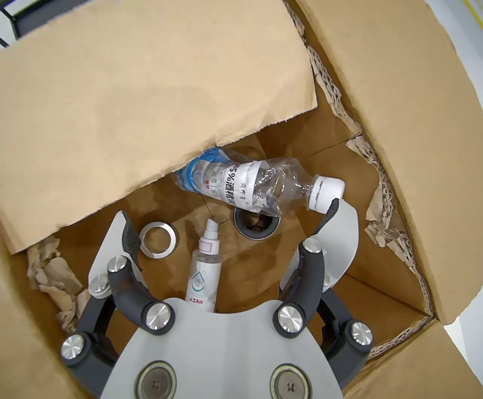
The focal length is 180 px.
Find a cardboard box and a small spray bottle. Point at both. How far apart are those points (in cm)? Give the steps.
Cardboard box: at (377, 76), depth ≈ 10.6 cm
Small spray bottle: at (203, 265), depth ≈ 21.4 cm
Offset in the image plane ≈ 20.1 cm
Depth offset = 21.4 − 10.6 = 10.8 cm
Distance = √(offset in the image plane² + depth offset²) = √(20.1² + 10.8²) = 22.8 cm
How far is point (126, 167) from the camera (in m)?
0.10
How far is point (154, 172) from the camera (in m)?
0.11
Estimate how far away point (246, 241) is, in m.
0.26
